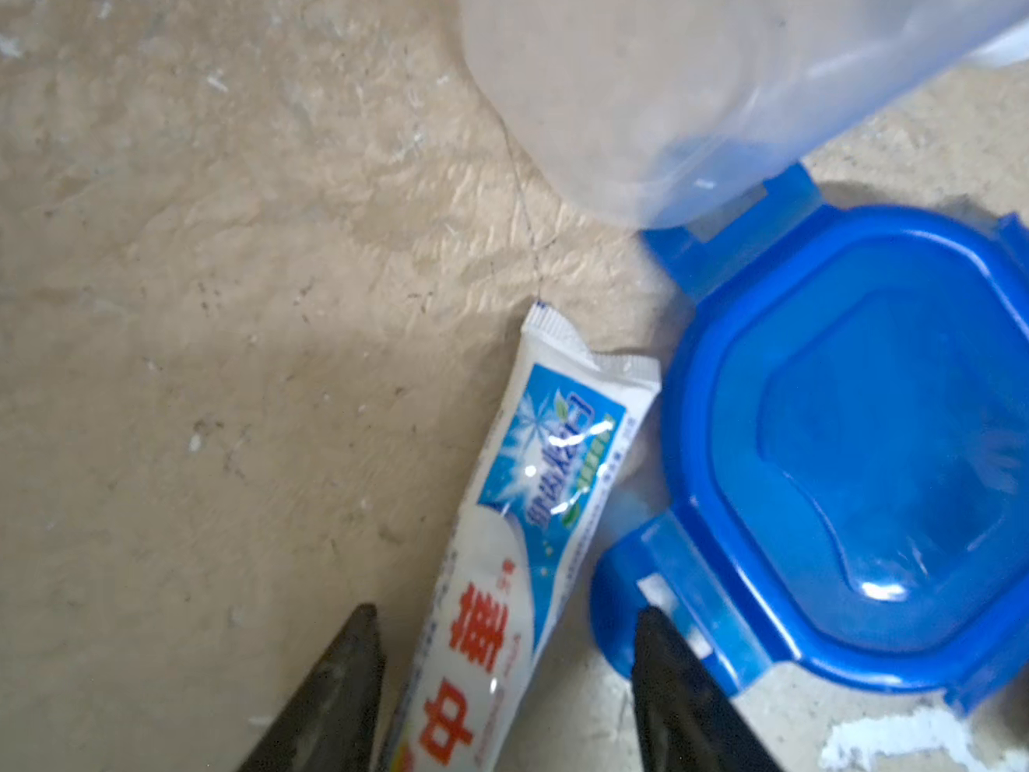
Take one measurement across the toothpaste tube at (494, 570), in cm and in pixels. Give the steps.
Physical span: about 2.3 cm
Edges: (446, 554), (568, 596)
Apparent span = sqrt((568 - 446)^2 + (596 - 554)^2) = 129 px
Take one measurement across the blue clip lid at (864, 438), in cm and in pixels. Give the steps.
Physical span: about 8.5 cm
Edges: (827, 676), (901, 207)
Apparent span = sqrt((901 - 827)^2 + (676 - 207)^2) = 475 px
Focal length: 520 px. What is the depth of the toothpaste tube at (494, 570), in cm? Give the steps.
Depth = focal length * physical span / apparent span = 520 * 2.3 / 129 = 9.3 cm
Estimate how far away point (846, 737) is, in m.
0.111
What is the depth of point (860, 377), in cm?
10.5
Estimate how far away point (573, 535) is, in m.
0.094
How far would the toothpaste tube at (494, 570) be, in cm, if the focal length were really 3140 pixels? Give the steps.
Depth = focal length * physical span / apparent span = 3140 * 2.3 / 129 = 56.0 cm
